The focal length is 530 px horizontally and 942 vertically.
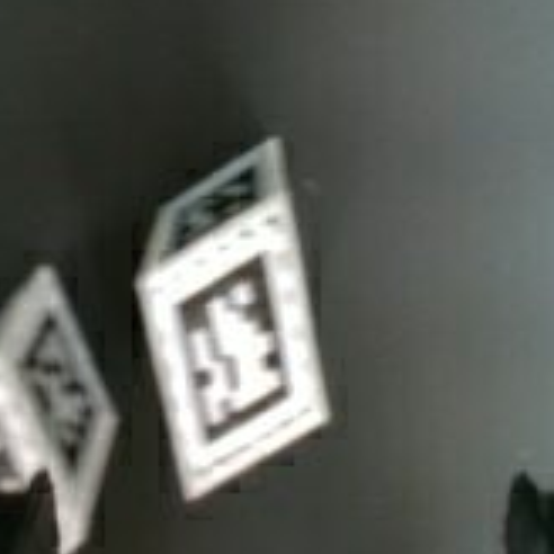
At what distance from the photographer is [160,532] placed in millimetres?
153

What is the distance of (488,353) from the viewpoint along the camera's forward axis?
0.15 m

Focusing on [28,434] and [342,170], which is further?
[342,170]

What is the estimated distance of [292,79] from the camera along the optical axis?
5.20 inches

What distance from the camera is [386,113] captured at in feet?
0.45

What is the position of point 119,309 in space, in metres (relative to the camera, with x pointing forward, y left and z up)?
(0.140, 0.042, -0.005)

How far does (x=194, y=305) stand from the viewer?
109 mm

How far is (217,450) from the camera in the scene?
0.12 m

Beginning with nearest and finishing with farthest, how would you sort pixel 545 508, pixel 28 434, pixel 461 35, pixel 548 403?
pixel 545 508, pixel 28 434, pixel 461 35, pixel 548 403

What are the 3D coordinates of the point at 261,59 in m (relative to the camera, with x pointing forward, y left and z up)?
(0.131, 0.004, 0.030)

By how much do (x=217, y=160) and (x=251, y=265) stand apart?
0.03 m

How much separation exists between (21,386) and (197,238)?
42 millimetres

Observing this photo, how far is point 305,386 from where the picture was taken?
0.373 ft

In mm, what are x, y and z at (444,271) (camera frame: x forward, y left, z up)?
(145, -44, 1)

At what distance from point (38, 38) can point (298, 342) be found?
0.07 meters

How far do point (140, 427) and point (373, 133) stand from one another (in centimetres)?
7.7

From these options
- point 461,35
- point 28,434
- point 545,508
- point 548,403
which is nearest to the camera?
point 545,508

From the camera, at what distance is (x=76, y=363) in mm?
136

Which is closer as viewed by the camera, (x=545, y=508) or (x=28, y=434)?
(x=545, y=508)

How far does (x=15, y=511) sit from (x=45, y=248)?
6.9cm

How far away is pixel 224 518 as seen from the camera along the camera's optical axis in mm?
154

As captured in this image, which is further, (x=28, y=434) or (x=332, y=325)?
(x=332, y=325)

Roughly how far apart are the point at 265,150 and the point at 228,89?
0.01 meters
